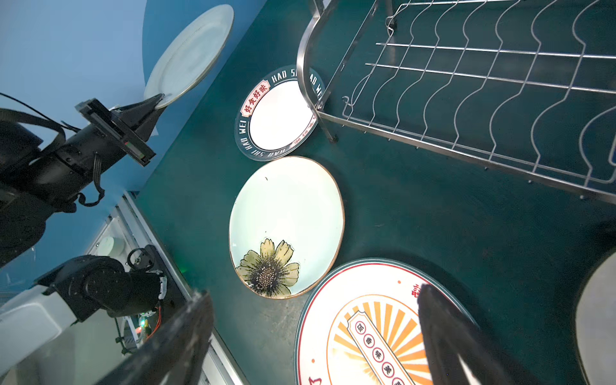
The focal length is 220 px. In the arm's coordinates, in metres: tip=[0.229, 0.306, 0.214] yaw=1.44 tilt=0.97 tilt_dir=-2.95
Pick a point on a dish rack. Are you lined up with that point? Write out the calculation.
Dish rack: pixel (484, 82)
Going straight down, the gripper lands at: (377, 295)
Offset right in the image ≈ 0.166 m
Offset up in the image ≈ 0.235 m
Image right, in the arm's axes = (cos(yaw), sin(yaw)) = (cos(1.44), sin(1.44)) = (0.130, 0.991)
Image up, in the arm's axes = (-sin(yaw), cos(yaw)) = (-0.991, 0.130)
Move = offset right × image right + offset up × image up = 0.166 × (0.130, 0.991) + 0.235 × (-0.991, 0.130) = (-0.211, 0.195) m
Target = tip + move = (0.229, 0.306) + (-0.211, 0.195) = (0.018, 0.501) m
Distance to move = √((-0.211)² + 0.195²) = 0.287 m
Lined up (within 0.02 m)? 0.287 ≥ 0.02, so no
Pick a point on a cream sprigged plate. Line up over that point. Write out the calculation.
Cream sprigged plate: pixel (287, 213)
Going straight down, the gripper lands at: (377, 295)
Offset right in the image ≈ -0.128 m
Offset up in the image ≈ 0.109 m
Image right, in the arm's axes = (cos(yaw), sin(yaw)) = (cos(1.44), sin(1.44)) = (0.130, 0.991)
Image up, in the arm's axes = (-sin(yaw), cos(yaw)) = (-0.991, 0.130)
Move = offset right × image right + offset up × image up = -0.128 × (0.130, 0.991) + 0.109 × (-0.991, 0.130) = (-0.125, -0.113) m
Target = tip + move = (0.229, 0.306) + (-0.125, -0.113) = (0.104, 0.193) m
Distance to move = √((-0.125)² + (-0.113)²) = 0.169 m
Already lined up (within 0.02 m)? 0.169 ≥ 0.02, so no
